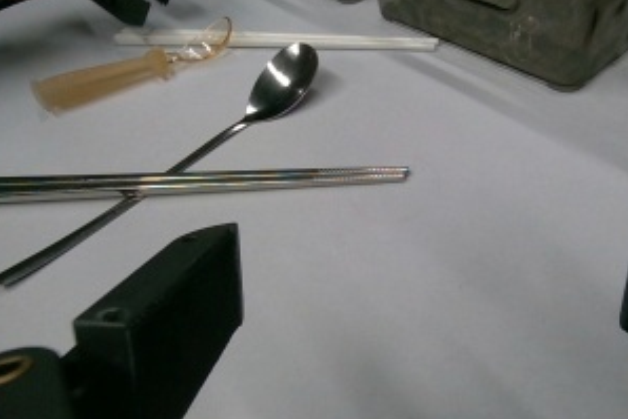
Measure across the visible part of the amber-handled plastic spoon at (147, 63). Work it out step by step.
Actual span ~ 12.3 cm
Edge pixels: (40, 100), (228, 36)
Span in the image = sqrt((228 - 40)**2 + (100 - 36)**2) = 199 px
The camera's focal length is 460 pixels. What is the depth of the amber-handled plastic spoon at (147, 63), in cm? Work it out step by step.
Depth = focal length * actual span / span in the image = 460 * 12.3 / 199 = 28.4 cm
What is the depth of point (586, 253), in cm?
16.0
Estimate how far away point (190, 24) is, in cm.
34.8
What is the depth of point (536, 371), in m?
0.137
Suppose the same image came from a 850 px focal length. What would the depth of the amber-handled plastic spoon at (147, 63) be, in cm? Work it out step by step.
Depth = focal length * actual span / span in the image = 850 * 12.3 / 199 = 52.5 cm
